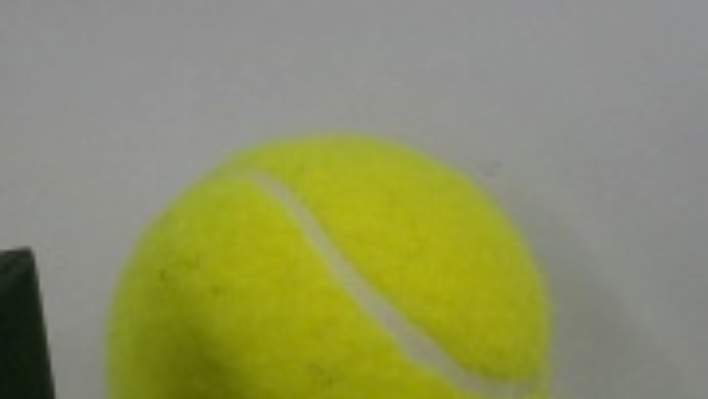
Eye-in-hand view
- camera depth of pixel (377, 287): 0.110 metres.
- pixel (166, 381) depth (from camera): 0.108 metres.
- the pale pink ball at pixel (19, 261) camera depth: Not in view.
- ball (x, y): (326, 354)
